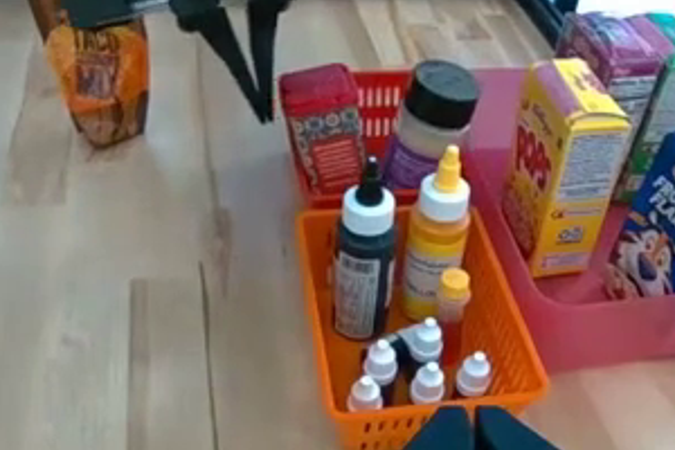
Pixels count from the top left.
Which side, right or left, should the arm veer to deliberately nudge the pink tray at (x=592, y=331)?
right
To tow the pink tray at (x=592, y=331) toward the nearer side edge of the picture, do you pull it left?
no
